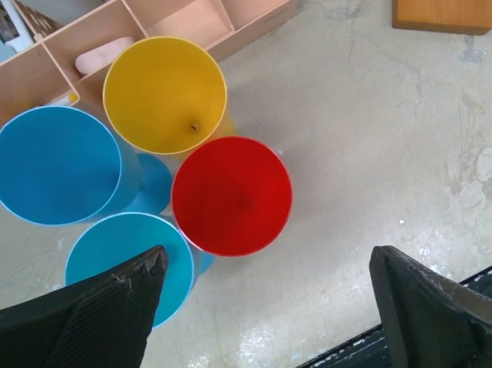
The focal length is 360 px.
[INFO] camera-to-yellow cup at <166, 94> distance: 12.1 inches.
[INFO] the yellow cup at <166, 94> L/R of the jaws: Left.
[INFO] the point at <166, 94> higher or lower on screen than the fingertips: Higher.
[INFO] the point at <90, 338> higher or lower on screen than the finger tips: Lower.
